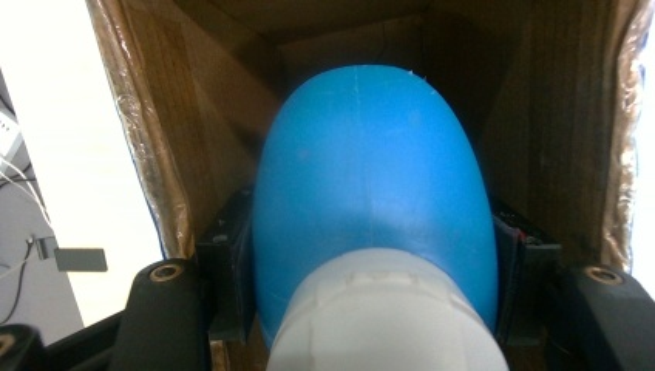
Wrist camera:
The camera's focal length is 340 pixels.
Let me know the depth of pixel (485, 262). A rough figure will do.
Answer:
Roughly 3 in
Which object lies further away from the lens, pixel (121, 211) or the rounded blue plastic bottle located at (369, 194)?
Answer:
Pixel (121, 211)
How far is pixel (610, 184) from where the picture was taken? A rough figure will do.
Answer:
Roughly 3 in
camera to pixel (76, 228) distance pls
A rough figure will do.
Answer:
Roughly 11 in
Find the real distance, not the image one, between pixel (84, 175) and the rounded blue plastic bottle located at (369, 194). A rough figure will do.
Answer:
Roughly 11 in
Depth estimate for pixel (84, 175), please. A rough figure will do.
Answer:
Roughly 11 in
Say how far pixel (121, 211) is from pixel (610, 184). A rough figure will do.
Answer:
Roughly 12 in
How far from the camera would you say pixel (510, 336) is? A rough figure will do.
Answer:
Roughly 3 in
